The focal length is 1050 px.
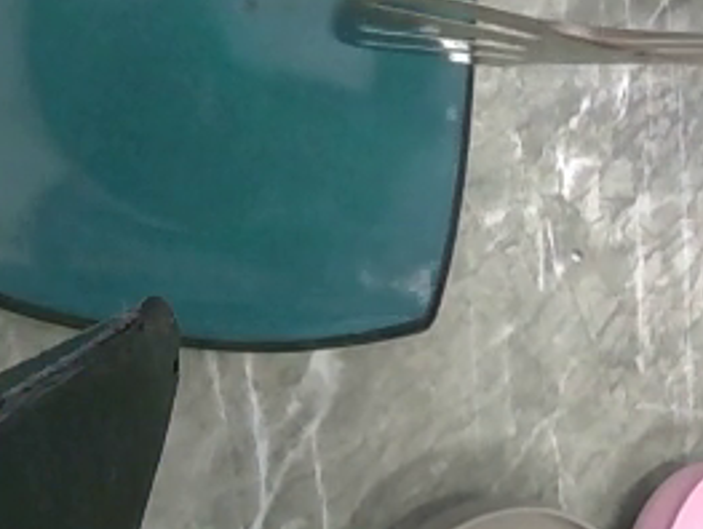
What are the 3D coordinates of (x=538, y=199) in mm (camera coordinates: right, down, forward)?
(76, -27, 422)

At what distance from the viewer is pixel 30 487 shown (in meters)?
0.114

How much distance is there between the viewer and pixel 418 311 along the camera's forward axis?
365 mm

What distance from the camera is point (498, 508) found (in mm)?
357

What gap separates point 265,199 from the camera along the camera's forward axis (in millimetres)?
352

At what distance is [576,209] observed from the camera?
16.96 inches

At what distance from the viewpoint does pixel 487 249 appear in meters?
0.410

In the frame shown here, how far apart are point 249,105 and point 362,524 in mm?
152

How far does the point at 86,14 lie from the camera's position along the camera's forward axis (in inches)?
13.01

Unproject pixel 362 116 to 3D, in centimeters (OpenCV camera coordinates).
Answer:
(0.4, -5.2, 37.0)

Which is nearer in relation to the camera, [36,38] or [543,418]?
[36,38]

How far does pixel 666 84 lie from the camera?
459 mm

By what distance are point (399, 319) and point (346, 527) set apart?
0.077 metres

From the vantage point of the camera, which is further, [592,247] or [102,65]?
[592,247]

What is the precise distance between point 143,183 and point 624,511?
0.240m

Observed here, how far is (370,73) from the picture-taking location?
373 mm

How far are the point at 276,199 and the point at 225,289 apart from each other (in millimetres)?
35

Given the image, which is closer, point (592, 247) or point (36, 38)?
point (36, 38)

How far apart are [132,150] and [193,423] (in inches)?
3.55

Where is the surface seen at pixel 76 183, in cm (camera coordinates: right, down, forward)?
(-8.1, -2.5, 32.5)

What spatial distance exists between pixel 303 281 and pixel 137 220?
0.184ft

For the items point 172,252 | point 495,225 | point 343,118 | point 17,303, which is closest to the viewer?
point 17,303

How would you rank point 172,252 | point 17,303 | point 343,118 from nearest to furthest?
point 17,303, point 172,252, point 343,118
